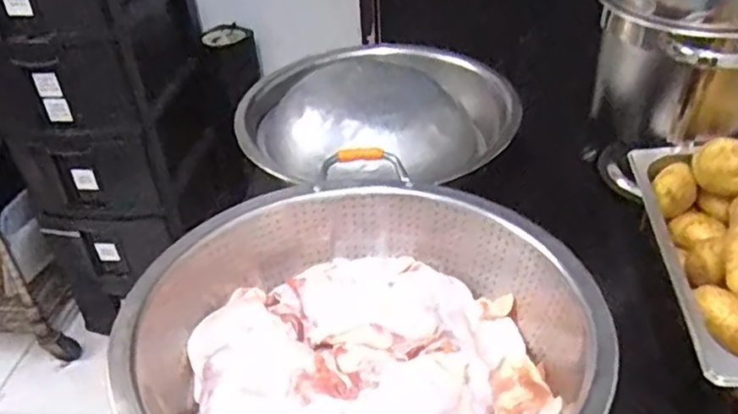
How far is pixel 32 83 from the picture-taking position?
4.288 feet

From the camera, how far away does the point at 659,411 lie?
2.099 feet

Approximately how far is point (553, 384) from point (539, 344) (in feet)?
0.12

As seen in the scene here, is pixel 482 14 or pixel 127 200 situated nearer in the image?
pixel 127 200

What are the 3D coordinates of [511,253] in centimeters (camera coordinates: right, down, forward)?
(13.6, 4.5, 63.0)

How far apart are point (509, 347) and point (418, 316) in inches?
3.50

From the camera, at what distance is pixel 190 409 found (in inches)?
22.46

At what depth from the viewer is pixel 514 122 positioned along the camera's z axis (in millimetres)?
823

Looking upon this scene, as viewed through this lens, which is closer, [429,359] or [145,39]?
[429,359]

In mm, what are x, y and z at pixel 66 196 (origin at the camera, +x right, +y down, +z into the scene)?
(-680, -24, 1484)

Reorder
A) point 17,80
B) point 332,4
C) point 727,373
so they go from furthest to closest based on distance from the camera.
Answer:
1. point 332,4
2. point 17,80
3. point 727,373

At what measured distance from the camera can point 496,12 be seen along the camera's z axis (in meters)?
1.70

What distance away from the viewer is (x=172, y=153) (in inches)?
62.38

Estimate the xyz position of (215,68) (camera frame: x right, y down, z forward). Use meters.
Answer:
(-0.363, -0.329, 1.561)

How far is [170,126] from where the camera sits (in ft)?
5.07

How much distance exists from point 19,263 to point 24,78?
19.54 inches

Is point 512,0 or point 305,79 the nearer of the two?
point 305,79

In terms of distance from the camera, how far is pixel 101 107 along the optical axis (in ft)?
4.42

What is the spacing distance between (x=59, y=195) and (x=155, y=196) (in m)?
0.20

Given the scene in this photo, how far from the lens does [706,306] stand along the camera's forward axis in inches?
22.55

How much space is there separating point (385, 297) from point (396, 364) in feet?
0.28

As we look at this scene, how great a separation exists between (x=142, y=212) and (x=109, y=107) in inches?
11.40

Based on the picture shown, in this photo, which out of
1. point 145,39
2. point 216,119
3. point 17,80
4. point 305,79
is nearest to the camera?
point 305,79
